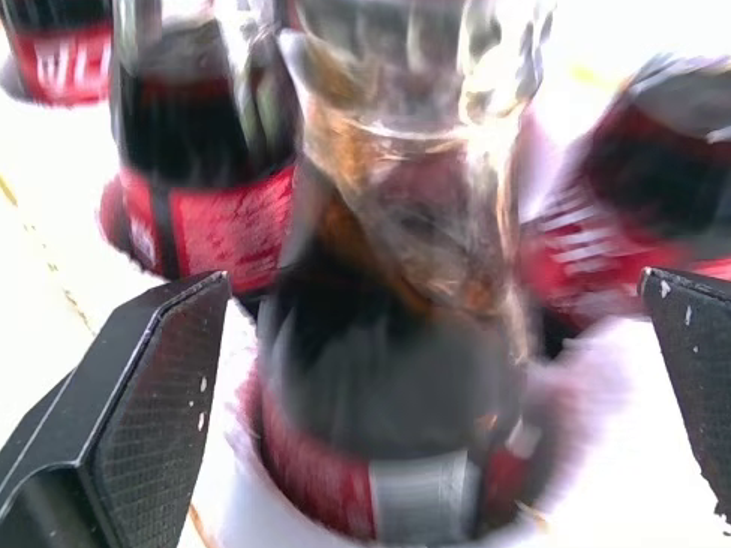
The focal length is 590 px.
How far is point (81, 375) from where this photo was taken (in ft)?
0.217

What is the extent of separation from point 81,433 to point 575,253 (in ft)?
0.389

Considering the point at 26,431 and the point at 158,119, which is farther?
the point at 158,119

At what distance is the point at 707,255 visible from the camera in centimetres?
13.5

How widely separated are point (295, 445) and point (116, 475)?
0.157ft

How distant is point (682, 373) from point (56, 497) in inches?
3.43

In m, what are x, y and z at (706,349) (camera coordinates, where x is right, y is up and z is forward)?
(0.049, -0.011, 0.086)

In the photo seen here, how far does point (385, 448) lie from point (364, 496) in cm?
1.0

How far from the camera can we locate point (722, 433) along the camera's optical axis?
81 millimetres

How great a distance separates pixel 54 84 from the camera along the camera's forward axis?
7.27 inches

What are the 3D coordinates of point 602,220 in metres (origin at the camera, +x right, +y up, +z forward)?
(0.055, 0.012, 0.139)

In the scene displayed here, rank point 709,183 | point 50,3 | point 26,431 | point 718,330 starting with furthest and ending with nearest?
point 50,3, point 709,183, point 718,330, point 26,431

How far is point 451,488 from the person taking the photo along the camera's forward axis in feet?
0.338

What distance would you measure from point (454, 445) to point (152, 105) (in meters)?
0.095

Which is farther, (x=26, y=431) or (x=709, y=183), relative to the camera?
(x=709, y=183)

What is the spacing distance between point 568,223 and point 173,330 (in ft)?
0.344

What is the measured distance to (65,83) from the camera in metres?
0.185

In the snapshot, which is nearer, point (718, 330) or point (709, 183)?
point (718, 330)

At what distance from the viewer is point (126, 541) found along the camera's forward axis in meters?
0.063

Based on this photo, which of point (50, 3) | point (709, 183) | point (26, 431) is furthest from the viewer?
point (50, 3)

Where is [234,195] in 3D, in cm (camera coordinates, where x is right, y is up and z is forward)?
(-3.1, 1.9, 13.9)

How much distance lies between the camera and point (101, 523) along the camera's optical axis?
6.1 centimetres

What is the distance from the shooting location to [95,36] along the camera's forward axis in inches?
7.09
